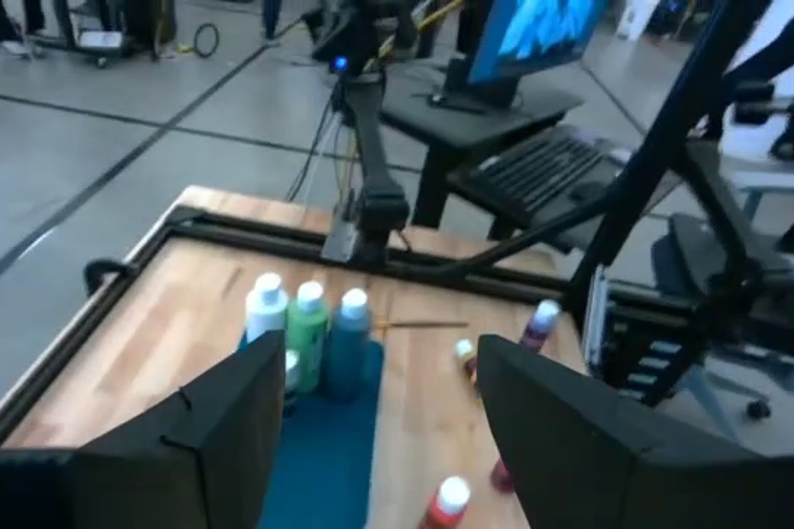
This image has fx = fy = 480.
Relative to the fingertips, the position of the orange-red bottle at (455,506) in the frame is lower.
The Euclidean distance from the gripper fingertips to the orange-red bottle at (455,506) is 42.4 centimetres.
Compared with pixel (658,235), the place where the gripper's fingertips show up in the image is lower.
